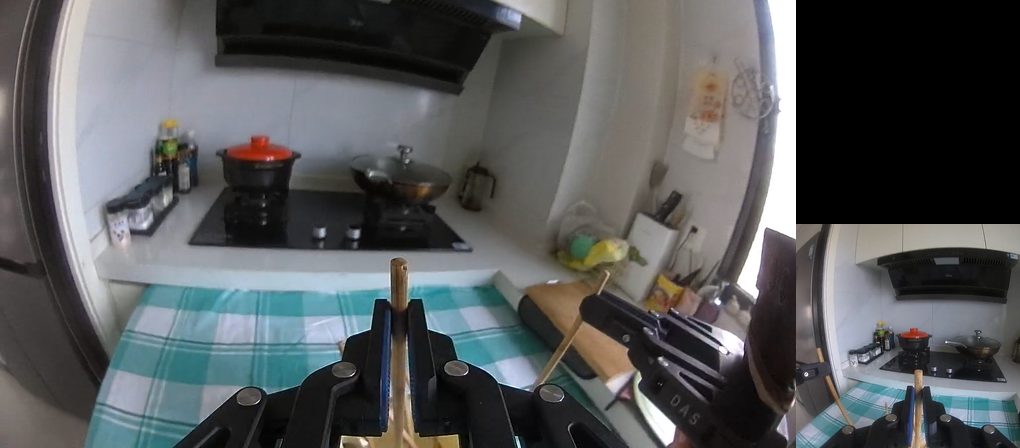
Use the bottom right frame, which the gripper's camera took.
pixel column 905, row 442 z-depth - 6 centimeters
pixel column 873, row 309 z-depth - 119 centimeters
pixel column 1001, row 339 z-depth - 97 centimeters
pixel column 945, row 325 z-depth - 114 centimeters
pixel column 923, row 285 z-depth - 101 centimeters
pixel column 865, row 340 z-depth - 112 centimeters
